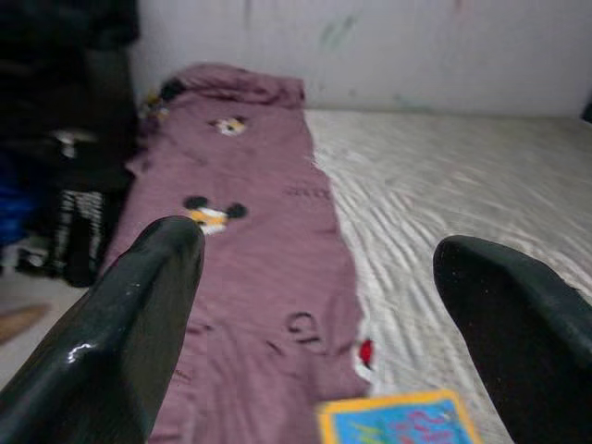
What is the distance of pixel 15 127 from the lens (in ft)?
3.013

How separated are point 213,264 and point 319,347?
0.229m

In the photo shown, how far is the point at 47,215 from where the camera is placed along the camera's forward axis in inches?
39.44

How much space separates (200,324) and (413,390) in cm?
28.9

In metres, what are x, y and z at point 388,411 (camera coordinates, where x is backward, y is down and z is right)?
(-0.432, 0.216, 0.104)

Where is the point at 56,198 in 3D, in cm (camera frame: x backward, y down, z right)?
(-95.5, -6.2, -61.1)

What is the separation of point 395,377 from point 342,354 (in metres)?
0.077

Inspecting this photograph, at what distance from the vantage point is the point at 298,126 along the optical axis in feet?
3.688

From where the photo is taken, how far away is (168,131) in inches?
39.68

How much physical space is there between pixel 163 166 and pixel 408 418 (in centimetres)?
70.3

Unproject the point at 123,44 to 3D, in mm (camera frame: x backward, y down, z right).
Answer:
(-921, -437, -427)

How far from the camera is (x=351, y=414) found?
0.421m

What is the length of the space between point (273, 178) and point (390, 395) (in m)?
0.539

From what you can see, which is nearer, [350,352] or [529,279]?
[529,279]

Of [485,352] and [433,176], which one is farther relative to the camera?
[433,176]

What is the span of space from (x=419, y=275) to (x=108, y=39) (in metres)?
0.860

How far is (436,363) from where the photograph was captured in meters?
0.512

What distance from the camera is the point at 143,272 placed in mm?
70

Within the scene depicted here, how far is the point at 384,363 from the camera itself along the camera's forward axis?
0.496 metres

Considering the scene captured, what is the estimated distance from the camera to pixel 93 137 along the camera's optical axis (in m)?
0.978

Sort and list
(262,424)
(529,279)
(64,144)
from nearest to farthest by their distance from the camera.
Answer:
(529,279), (262,424), (64,144)

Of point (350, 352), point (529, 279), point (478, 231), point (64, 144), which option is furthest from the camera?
point (64, 144)
